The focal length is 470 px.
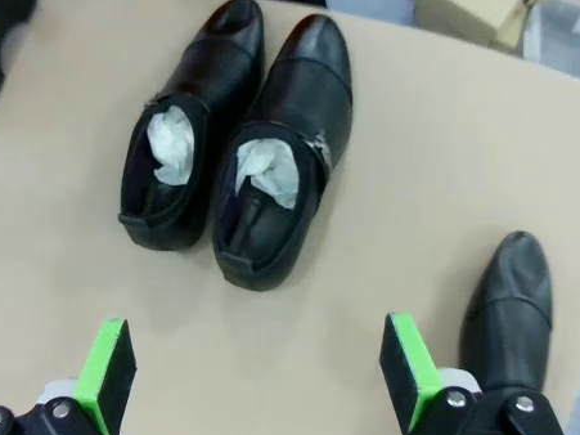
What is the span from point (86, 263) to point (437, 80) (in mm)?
409

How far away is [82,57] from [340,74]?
1.018ft

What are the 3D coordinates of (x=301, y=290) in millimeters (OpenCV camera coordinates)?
(11, 67, 428)

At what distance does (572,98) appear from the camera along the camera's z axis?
0.426m

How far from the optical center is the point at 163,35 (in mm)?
489

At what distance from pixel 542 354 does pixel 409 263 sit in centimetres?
14.9

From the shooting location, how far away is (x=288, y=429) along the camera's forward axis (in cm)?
40.8

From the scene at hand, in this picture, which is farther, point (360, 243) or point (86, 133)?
point (86, 133)

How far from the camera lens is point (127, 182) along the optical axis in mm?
383

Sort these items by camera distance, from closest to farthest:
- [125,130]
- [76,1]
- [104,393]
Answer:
[104,393] < [125,130] < [76,1]

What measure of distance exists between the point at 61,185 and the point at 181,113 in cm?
18.3

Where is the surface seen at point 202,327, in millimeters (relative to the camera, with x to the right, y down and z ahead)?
(-82, 106, 432)

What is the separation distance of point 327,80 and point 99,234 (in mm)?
277

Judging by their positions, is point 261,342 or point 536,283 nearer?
point 536,283

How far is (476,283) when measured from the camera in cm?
41.0

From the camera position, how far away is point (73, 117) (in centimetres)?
48.5

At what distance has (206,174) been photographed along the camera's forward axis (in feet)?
1.275

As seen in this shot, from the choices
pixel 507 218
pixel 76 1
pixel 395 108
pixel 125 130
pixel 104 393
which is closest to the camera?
pixel 104 393

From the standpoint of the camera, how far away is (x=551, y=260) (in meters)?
0.405

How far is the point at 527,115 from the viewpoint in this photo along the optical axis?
43.0 cm

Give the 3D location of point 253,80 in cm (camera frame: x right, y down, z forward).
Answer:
(-3.4, -13.3, 44.0)

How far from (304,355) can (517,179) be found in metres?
0.265

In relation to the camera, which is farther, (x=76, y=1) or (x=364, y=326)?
(x=76, y=1)
